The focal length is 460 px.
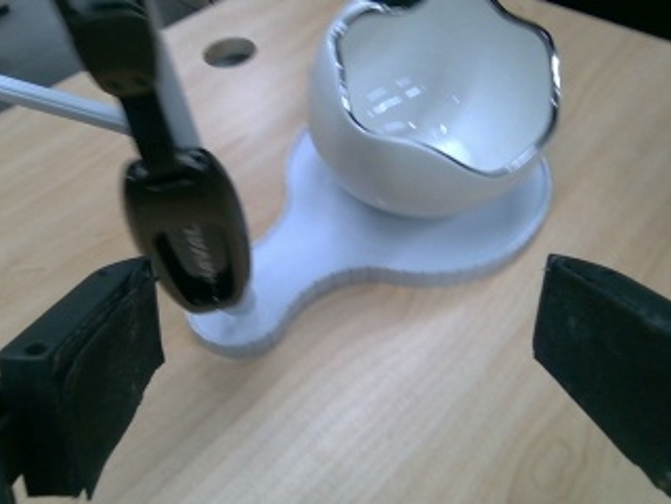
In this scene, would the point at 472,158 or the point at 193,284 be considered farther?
the point at 472,158

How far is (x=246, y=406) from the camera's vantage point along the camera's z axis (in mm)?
226

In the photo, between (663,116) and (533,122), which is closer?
(533,122)

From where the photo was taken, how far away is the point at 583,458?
213mm

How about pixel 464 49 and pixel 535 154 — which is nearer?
pixel 535 154

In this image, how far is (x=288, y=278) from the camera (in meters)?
0.253

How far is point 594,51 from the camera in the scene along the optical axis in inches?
15.34

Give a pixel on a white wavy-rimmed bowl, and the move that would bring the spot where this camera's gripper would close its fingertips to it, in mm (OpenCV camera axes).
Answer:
(441, 106), offset (66, -99, 178)

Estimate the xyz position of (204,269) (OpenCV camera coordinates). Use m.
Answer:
(-0.053, 0.007, 0.180)

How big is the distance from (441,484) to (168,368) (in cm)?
14.6

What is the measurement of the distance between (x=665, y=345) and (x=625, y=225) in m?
0.253

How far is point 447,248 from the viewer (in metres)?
0.264

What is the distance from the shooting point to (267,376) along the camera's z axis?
0.771 ft

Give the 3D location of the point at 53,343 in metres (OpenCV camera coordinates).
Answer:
(-0.039, 0.013, 0.060)

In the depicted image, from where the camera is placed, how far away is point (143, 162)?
138 mm

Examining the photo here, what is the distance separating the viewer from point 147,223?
0.150 meters

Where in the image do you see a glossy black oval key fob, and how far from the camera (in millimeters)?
(187, 232), 160 millimeters

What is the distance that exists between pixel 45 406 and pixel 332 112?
0.186 m

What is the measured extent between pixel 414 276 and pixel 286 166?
0.377ft
